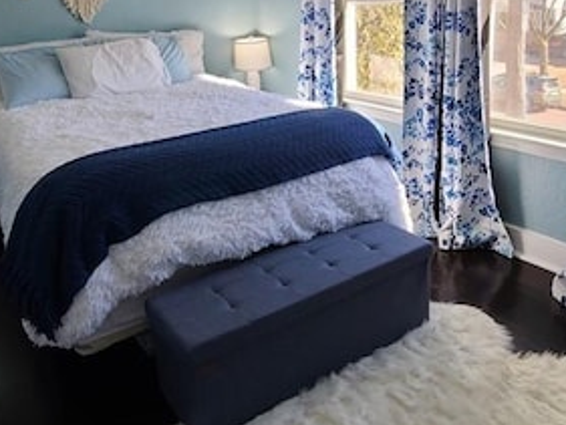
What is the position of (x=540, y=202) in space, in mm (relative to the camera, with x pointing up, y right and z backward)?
(71, 1259, -2749)

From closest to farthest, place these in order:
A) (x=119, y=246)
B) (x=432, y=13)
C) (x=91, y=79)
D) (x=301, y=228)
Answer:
(x=119, y=246) < (x=301, y=228) < (x=432, y=13) < (x=91, y=79)

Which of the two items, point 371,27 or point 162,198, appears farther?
point 371,27

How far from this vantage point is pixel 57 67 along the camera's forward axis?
130 inches

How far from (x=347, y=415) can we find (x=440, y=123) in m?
1.66

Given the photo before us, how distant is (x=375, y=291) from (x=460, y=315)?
553 mm

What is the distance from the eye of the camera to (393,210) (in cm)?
252

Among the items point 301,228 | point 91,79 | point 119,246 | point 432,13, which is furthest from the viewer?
point 91,79

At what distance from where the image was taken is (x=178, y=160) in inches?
78.9

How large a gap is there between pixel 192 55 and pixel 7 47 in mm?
1252

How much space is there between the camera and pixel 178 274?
6.75 feet

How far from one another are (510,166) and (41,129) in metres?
2.36

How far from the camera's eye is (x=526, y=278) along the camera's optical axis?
271 cm

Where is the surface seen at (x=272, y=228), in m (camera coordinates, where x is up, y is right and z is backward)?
(-0.05, -0.04, -2.14)

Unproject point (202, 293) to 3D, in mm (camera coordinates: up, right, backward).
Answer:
(-258, -277, -1879)

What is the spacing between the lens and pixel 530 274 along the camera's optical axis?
274 cm

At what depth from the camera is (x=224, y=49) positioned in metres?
4.26

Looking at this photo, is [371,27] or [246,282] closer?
[246,282]

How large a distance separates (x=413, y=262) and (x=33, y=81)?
8.10 ft

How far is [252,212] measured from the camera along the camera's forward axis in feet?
6.89

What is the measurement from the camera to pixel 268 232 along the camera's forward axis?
2126mm

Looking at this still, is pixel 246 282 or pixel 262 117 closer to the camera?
pixel 246 282

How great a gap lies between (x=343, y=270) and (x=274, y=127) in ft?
2.25
